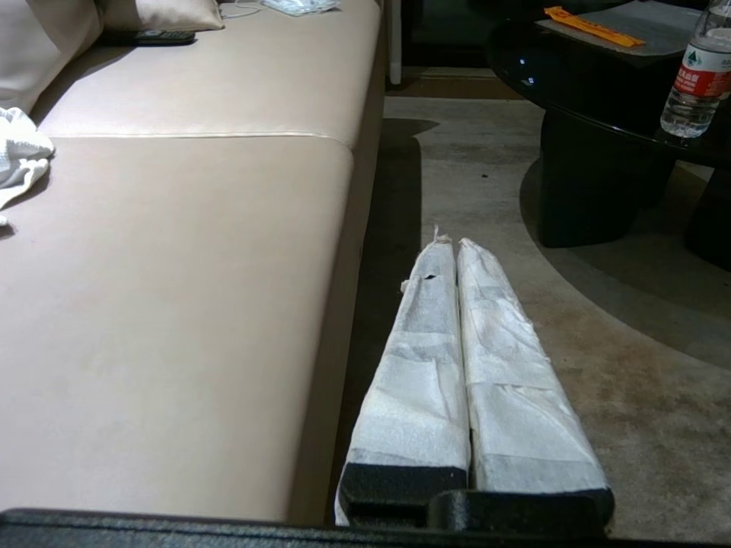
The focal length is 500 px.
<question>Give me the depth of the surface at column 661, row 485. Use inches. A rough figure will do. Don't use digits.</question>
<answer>twenty-nine inches</answer>
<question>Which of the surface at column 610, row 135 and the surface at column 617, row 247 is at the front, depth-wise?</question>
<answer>the surface at column 610, row 135</answer>
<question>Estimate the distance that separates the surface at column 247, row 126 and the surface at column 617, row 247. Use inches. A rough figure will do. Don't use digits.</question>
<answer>thirty-seven inches</answer>
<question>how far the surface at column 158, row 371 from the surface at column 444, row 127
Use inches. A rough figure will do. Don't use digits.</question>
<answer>sixty inches</answer>
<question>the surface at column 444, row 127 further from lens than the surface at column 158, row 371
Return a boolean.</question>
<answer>true</answer>
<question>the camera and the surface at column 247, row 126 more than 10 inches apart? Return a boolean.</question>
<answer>true</answer>
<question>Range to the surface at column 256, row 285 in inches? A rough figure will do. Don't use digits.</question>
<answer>nineteen inches</answer>
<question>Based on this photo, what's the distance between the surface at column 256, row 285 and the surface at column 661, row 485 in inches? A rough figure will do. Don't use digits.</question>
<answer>twenty-eight inches</answer>
